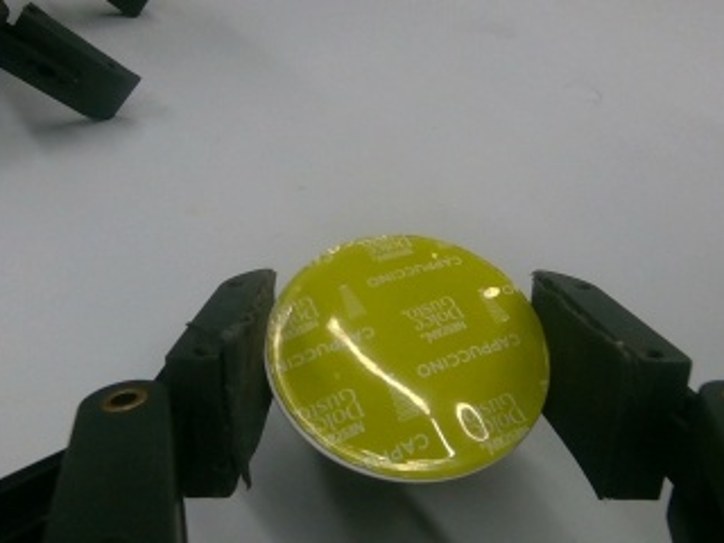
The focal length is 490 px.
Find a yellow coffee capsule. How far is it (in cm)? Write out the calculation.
Location: (406, 351)
Edges: (268, 358), (548, 358)
Size in pixels = 548 − 268 = 280 px
Physical size ≈ 4.4 cm
Distance from the camera = focal length × physical size ÷ size in pixels = 490 × 4.4 ÷ 280 = 7.7 cm
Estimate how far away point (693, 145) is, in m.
0.201
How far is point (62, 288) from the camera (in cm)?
13.9
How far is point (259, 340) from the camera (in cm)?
8.4
